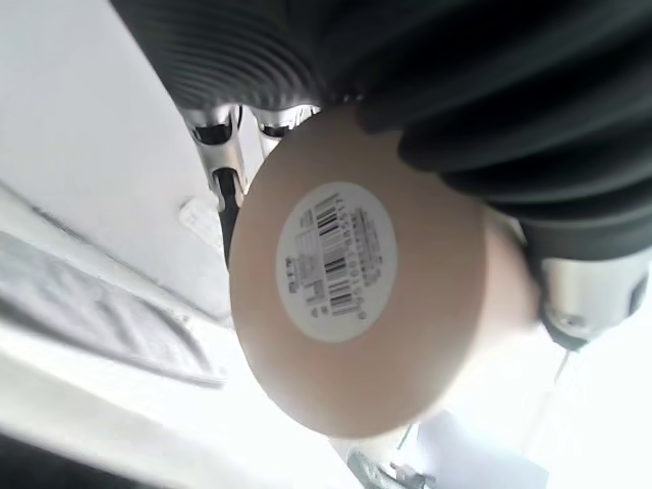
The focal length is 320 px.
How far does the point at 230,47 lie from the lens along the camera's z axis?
6.6 centimetres

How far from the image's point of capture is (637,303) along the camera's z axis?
6.3 centimetres

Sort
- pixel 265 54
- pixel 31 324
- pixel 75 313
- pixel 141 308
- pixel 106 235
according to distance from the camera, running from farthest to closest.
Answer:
pixel 106 235
pixel 141 308
pixel 75 313
pixel 31 324
pixel 265 54

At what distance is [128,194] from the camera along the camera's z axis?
2.390 feet

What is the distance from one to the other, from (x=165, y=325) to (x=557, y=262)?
463mm

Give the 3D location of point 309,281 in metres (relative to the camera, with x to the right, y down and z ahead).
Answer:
(-0.006, 0.005, 0.086)

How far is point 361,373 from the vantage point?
77mm

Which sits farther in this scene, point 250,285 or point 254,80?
point 250,285

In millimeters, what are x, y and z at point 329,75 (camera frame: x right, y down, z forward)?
(0, -38, 63)

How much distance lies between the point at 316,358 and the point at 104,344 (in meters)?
0.273

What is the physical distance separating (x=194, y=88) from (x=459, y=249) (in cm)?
8.0

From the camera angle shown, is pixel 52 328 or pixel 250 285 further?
pixel 52 328

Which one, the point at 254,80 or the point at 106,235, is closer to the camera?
the point at 254,80

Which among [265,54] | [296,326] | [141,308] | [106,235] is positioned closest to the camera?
[265,54]

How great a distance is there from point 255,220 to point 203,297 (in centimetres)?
78.6

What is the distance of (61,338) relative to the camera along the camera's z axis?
24.4 cm

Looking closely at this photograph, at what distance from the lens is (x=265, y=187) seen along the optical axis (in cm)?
9.9

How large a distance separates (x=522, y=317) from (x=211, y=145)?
117 mm

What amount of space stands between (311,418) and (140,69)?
0.901m

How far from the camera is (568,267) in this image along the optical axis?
0.062 m

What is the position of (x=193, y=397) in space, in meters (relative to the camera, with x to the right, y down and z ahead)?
(-0.132, 0.130, 0.307)

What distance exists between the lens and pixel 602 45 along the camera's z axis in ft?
0.131

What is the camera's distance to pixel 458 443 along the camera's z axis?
87.9 centimetres
